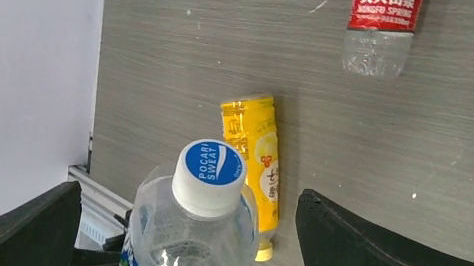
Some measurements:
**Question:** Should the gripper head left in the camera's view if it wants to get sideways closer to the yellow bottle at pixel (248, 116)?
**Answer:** no

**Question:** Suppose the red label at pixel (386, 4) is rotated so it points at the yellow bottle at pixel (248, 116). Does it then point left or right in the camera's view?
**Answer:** left

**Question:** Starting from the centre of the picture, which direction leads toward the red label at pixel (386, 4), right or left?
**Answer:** right

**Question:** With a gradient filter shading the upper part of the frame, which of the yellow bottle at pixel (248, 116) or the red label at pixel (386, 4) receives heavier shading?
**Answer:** the red label

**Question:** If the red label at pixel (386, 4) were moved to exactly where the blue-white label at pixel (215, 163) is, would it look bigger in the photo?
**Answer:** yes

